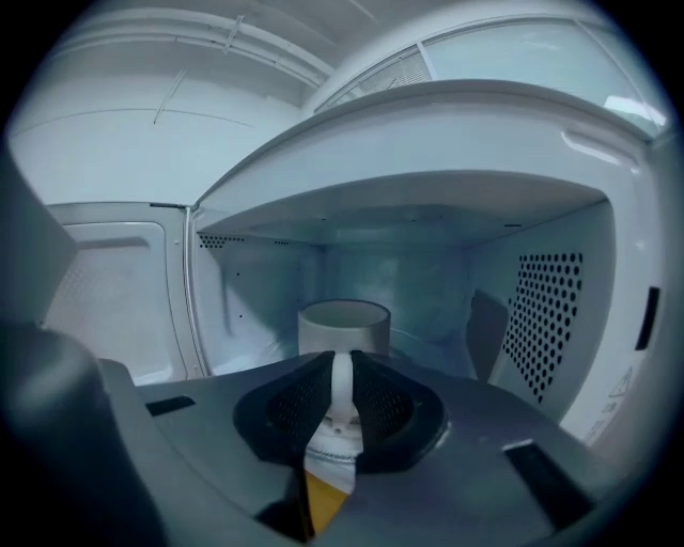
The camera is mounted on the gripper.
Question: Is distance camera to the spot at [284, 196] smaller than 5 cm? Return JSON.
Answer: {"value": false}

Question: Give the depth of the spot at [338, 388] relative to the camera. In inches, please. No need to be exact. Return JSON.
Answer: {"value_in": 4}

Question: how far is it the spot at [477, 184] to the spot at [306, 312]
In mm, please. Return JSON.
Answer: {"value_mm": 140}

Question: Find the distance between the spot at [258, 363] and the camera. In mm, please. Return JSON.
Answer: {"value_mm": 189}

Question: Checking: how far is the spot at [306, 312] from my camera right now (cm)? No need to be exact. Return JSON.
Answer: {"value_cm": 14}

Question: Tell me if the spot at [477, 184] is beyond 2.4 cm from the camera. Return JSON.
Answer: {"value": true}

